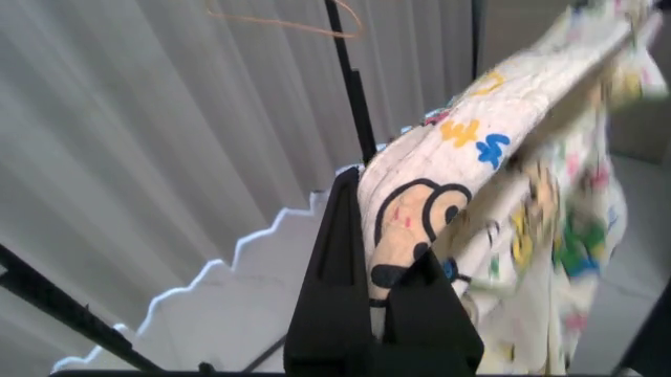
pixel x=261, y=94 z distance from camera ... 1.26 m
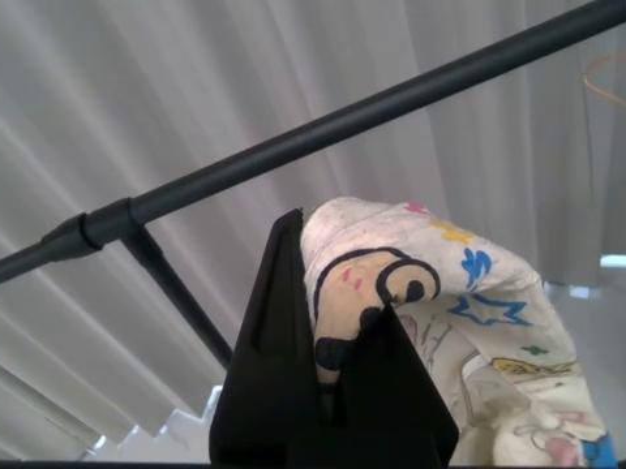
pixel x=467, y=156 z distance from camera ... 1.09 m
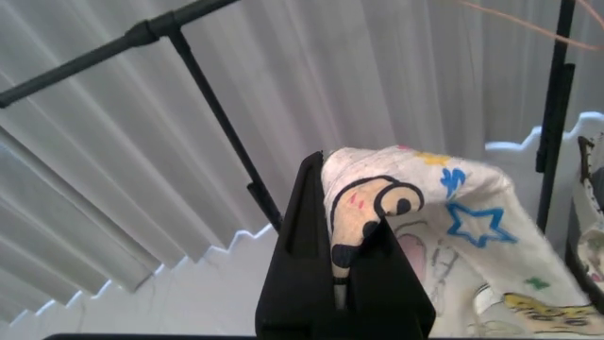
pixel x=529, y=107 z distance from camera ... 1.37 m
